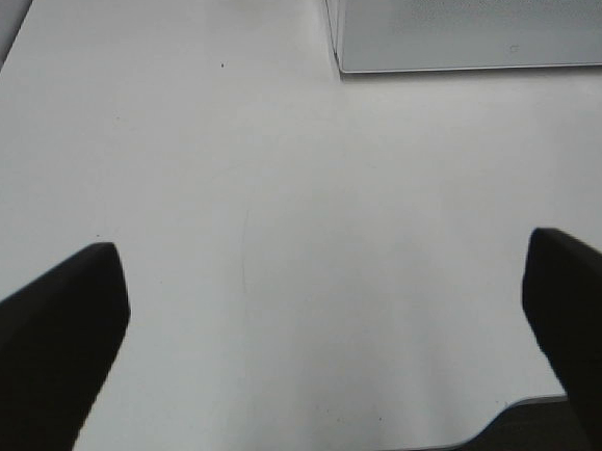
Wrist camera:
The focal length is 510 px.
my fingertips and the microwave at pixel <408, 11>: how far apart?
A. 0.732 m
B. 0.436 m
C. 0.260 m
D. 1.228 m
Answer: B. 0.436 m
